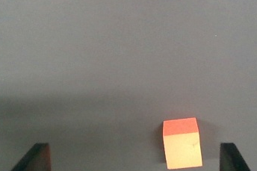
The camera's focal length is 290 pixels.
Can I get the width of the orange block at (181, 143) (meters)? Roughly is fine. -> It's about 0.06 m across.
